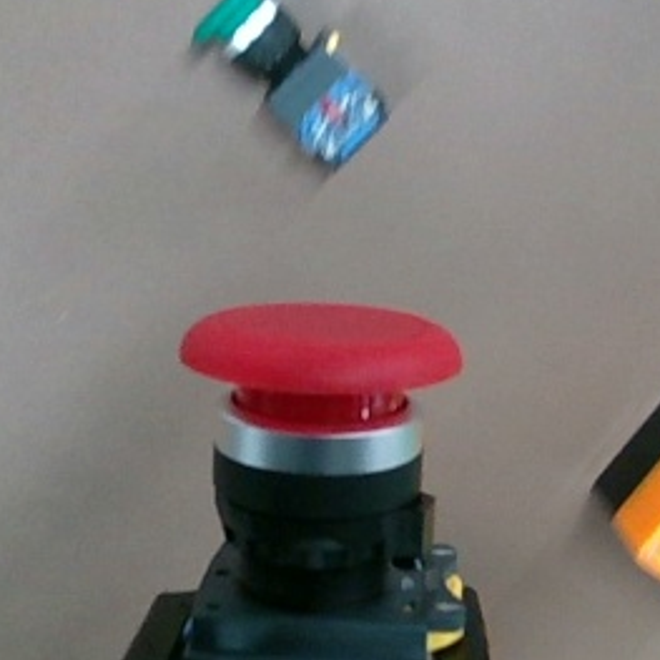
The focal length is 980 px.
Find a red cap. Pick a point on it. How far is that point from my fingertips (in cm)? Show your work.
Where the fingertips would meet: pixel (313, 641), depth ≈ 16.4 cm
Red cap: pixel (317, 370), depth ≈ 12.5 cm
Ahead = object depth - fingertip depth = 12.5 - 16.4 = -3.9 cm
Right of the fingertips ≈ 0.3 cm
Down from the fingertips ≈ -4.9 cm
Total distance = √(ahead² + right² + down²) = √((-3.9)² + 0.3² + (-4.9)²) = 6.3 cm
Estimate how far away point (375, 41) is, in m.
0.40
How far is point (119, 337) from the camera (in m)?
0.42
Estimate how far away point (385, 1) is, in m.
0.40
